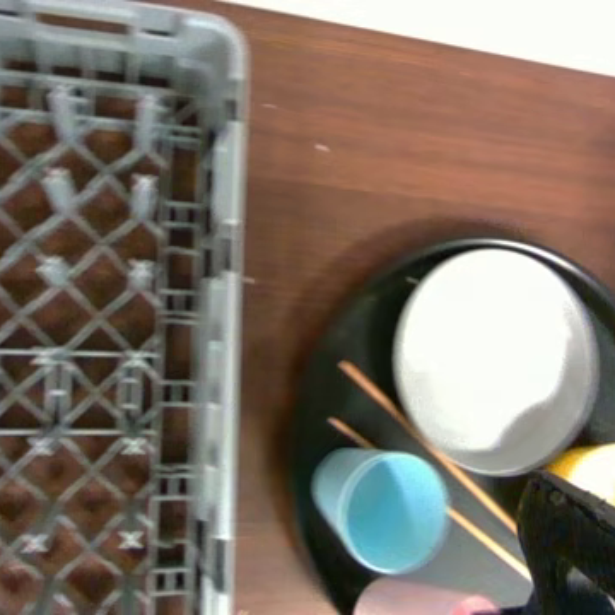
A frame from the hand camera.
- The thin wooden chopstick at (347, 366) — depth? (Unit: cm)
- Approximately 45.0 centimetres.
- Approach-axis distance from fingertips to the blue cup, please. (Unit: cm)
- Approximately 23.8 centimetres.
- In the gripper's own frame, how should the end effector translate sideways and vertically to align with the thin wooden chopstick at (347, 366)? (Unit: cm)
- 7.4 centimetres to the right, 16.8 centimetres down.
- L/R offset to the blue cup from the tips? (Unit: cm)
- 9.0 centimetres to the right.
